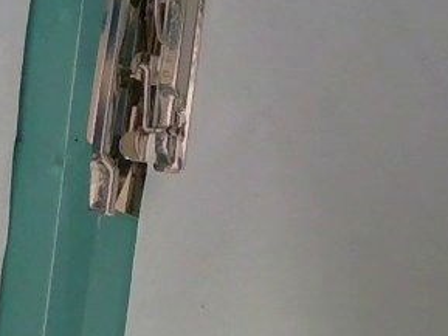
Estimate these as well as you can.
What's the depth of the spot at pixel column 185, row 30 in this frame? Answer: 17.3 centimetres
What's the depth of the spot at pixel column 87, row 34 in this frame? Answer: 19.4 centimetres
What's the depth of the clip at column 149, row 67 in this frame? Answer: 17.8 centimetres
